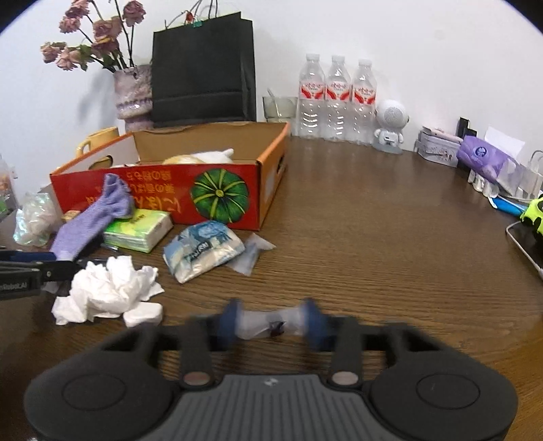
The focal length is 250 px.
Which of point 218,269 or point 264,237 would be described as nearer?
point 218,269

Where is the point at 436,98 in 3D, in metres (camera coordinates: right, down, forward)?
(0.436, -0.389, 0.483)

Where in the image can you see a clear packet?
(268, 326)

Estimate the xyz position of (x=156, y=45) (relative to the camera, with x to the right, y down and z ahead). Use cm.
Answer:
(-29.1, -50.0, 43.6)

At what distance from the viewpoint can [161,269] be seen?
20.7 cm

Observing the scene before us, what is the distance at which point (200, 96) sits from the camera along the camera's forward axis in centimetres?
50.5

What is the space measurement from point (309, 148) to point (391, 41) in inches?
15.08

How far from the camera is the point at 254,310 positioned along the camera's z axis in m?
0.175

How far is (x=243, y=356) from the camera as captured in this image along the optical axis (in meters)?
0.144

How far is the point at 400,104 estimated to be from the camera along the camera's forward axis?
0.482 metres

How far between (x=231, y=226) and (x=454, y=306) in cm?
22.5

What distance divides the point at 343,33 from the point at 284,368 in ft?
2.272

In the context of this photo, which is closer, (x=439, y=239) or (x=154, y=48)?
(x=439, y=239)

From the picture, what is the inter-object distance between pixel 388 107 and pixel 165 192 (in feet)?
1.734

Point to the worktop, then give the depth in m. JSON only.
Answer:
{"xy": [390, 237], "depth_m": 0.247}

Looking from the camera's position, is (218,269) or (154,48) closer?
(218,269)

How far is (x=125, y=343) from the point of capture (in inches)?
2.79

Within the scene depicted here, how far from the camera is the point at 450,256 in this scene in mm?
220

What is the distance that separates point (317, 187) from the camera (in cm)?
34.4
